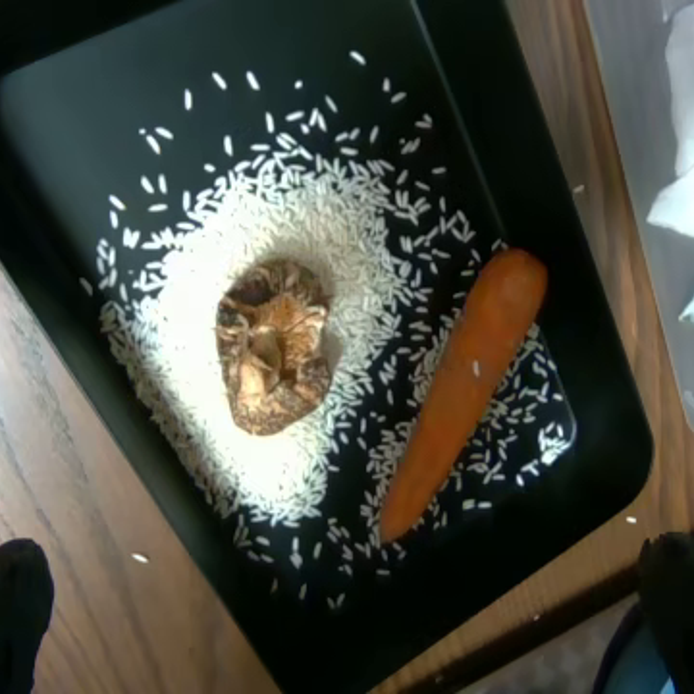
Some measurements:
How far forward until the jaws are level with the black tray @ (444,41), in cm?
20.3 cm
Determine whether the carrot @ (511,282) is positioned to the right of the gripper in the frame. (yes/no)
Yes
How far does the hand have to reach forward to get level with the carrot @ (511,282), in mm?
166 mm
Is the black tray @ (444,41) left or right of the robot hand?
Right
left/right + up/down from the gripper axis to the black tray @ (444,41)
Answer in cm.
Right: 3.8 cm / up: 7.3 cm
